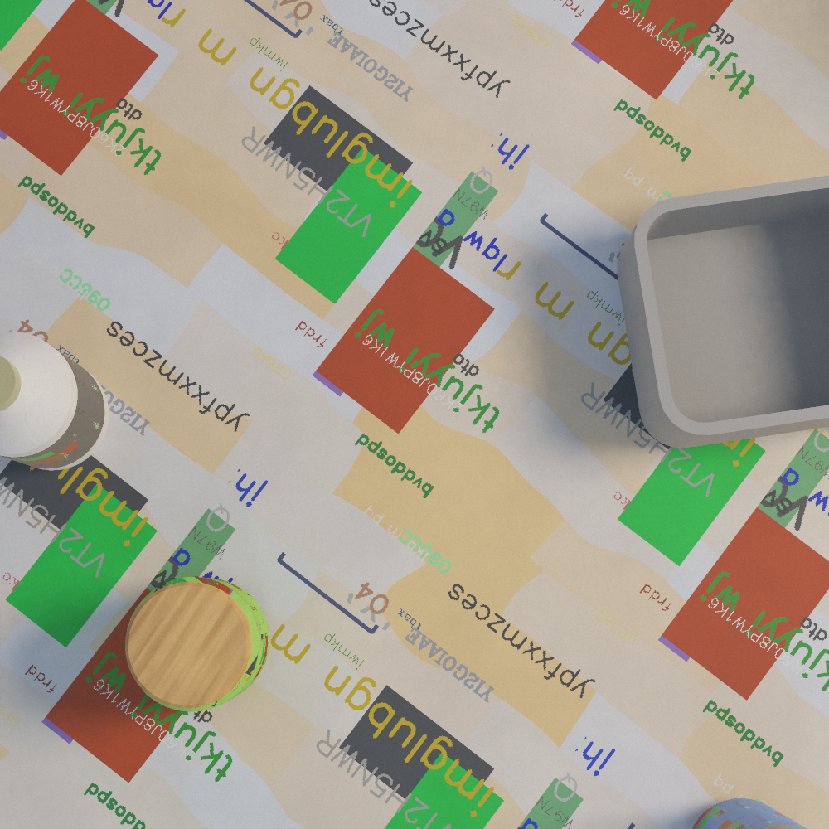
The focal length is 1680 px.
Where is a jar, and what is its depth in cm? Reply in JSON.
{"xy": [196, 642], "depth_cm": 92.6}
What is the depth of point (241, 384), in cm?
104.3
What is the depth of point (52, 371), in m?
0.917
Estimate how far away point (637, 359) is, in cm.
101.7
